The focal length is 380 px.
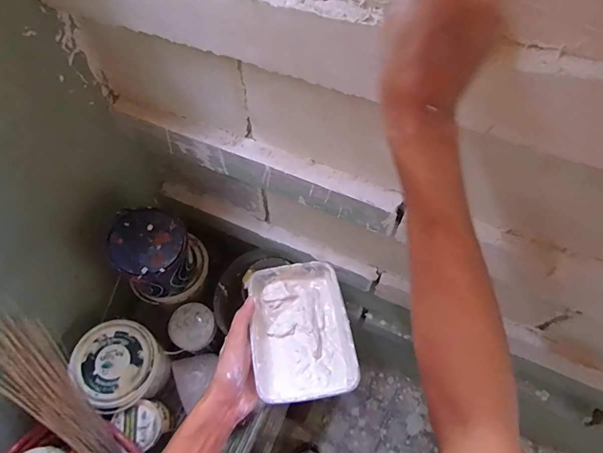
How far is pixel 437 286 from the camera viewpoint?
30.6 centimetres

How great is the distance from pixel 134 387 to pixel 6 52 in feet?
2.10

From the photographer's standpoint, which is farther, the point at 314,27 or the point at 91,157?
the point at 91,157

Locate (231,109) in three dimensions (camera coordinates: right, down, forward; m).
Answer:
(-0.116, -0.193, 0.630)

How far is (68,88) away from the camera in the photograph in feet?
2.11

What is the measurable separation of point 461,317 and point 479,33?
20.3cm

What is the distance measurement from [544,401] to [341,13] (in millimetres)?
1057

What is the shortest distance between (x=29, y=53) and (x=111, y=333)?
22.09 inches

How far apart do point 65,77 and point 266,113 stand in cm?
34.1

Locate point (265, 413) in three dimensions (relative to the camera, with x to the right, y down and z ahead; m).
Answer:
(-0.089, 0.464, 0.943)

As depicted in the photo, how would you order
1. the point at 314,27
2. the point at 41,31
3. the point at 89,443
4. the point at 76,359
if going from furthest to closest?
the point at 76,359 > the point at 89,443 > the point at 41,31 > the point at 314,27

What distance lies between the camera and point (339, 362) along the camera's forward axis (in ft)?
1.48

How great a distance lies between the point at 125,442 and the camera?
0.77 metres

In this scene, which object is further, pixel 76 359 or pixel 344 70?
pixel 76 359

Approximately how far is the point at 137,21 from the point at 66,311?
62.9 centimetres

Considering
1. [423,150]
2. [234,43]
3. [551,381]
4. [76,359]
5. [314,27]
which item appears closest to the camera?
[423,150]

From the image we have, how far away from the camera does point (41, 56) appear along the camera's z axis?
579 millimetres

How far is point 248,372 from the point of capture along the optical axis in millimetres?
424

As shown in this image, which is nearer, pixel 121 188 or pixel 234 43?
pixel 234 43

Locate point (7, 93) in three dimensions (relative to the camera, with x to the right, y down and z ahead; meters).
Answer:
(-0.440, -0.199, 0.569)

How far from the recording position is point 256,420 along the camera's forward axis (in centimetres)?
92.8

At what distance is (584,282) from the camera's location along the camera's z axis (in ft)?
1.84

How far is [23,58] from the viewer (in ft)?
1.83
